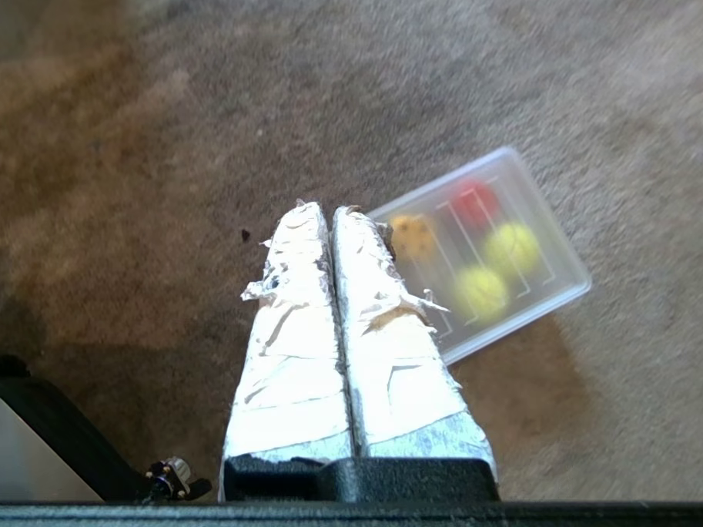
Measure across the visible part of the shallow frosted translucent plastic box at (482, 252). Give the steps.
True size ≈ 18.2 cm
Edges: (443, 176), (521, 326)
Size in pixels = sqrt((521 - 443)^2 + (326 - 176)^2) = 169 px
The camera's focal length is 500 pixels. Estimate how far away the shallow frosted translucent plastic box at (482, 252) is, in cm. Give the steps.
Distance = focal length * true size / size in pixels = 500 * 18.2 / 169 = 53.8 cm
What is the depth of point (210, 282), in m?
0.613
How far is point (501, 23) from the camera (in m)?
0.663
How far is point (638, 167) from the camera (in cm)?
64.0
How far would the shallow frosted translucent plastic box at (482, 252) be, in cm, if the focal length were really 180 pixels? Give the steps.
Distance = focal length * true size / size in pixels = 180 * 18.2 / 169 = 19.4 cm
